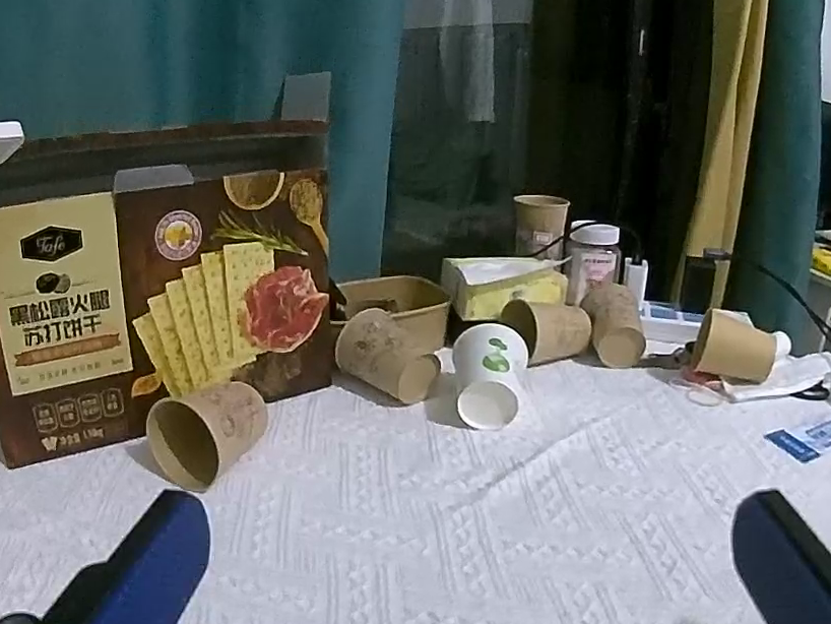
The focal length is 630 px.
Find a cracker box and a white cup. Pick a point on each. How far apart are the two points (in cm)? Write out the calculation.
Cracker box: pixel (128, 269), depth ≈ 44.6 cm
White cup: pixel (489, 357), depth ≈ 55.3 cm
Offset across the image ≈ 29.9 cm
Depth offset = 55.3 - 44.6 = 10.7 cm
Total distance = sqrt(offset across the image^2 + depth offset^2) = sqrt(29.9^2 + 10.7^2) = 31.8 cm
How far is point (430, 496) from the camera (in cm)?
45.5
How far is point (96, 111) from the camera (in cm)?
48.5
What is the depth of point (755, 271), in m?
1.195
